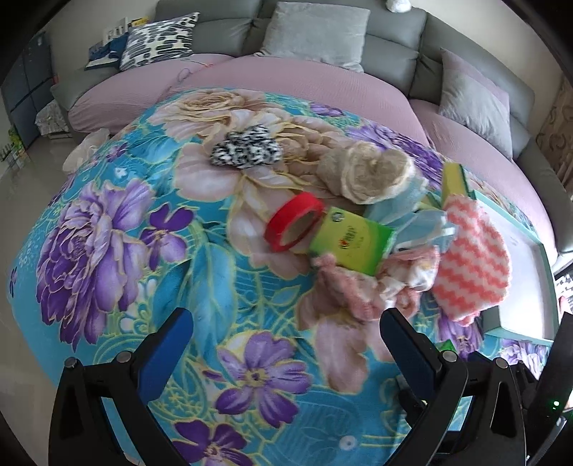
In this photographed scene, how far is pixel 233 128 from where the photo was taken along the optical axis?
0.281 metres

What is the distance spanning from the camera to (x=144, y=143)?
252mm

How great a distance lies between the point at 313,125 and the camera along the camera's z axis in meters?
0.312

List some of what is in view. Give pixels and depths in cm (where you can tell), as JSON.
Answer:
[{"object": "floral blanket", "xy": [118, 229], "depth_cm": 18.7}, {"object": "red tape roll", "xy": [293, 228]}, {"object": "pink-and-white zigzag cloth", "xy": [472, 257], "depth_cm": 15.0}]

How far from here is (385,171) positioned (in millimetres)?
181

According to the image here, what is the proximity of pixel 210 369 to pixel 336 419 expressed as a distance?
0.342 ft

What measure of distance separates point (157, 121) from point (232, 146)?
20.4 centimetres

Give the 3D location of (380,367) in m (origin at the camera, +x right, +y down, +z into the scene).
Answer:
(0.079, 0.100, 0.150)

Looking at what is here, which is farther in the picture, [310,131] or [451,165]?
[310,131]

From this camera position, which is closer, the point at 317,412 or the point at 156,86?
the point at 317,412

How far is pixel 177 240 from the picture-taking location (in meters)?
0.189

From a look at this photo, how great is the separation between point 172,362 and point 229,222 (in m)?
0.151

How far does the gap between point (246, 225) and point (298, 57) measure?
2.434ft

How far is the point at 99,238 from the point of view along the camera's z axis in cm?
17.6

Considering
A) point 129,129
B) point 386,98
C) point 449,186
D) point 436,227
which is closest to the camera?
point 436,227

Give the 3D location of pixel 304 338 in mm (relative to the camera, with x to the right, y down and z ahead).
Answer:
(15, 71, 160)

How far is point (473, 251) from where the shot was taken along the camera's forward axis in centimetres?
15.1

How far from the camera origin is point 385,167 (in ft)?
0.590
